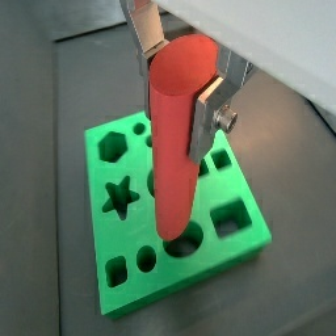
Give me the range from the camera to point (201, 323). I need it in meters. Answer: 0.277 meters
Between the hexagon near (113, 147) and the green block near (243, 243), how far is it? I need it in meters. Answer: 0.249 meters
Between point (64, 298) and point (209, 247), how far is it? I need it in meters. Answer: 0.214 meters
